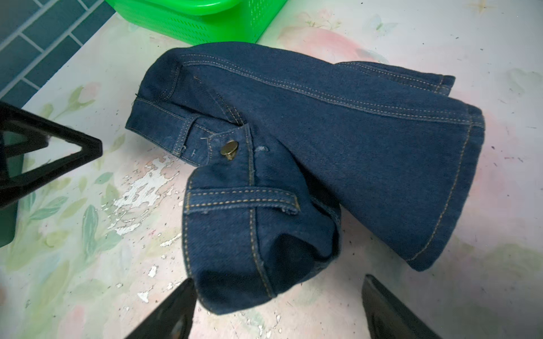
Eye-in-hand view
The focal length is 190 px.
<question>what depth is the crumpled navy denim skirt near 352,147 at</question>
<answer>168 mm</answer>
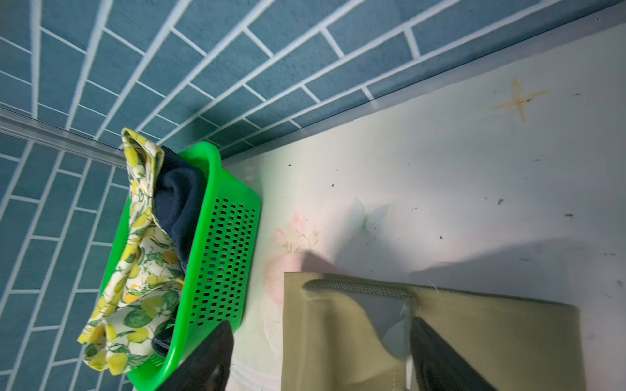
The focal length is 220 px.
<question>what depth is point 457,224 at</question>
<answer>173 mm</answer>
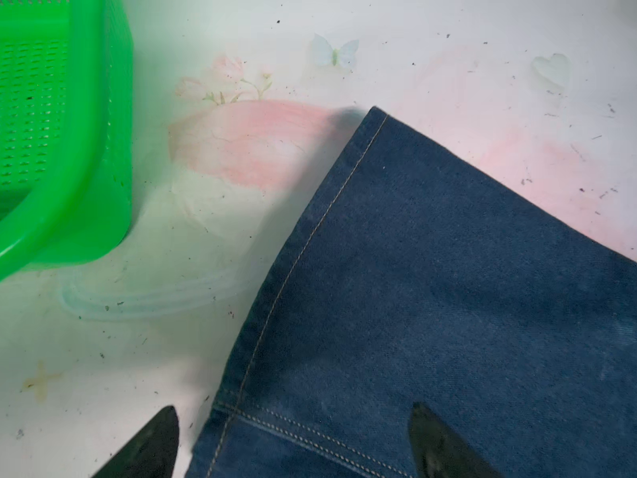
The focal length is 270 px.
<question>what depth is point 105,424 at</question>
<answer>150 mm</answer>
